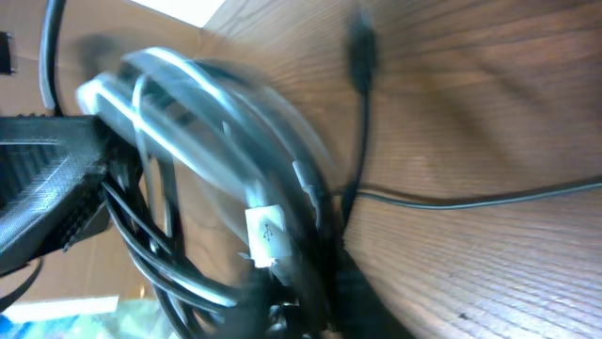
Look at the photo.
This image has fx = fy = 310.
### What's the range from the camera to the point at (23, 40)?
That's 69.7 centimetres.

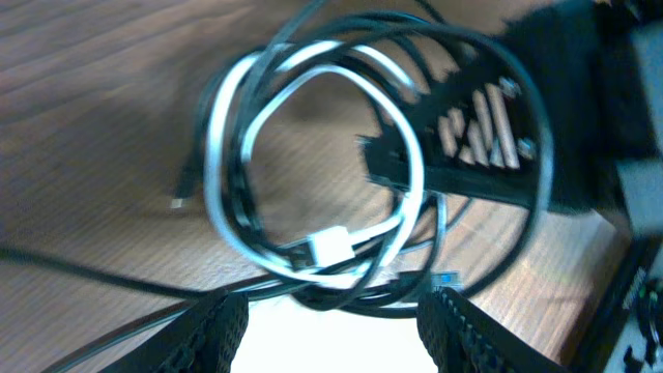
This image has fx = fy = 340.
### What's the range from the camera to the point at (233, 262)?
That's 20.9 centimetres.

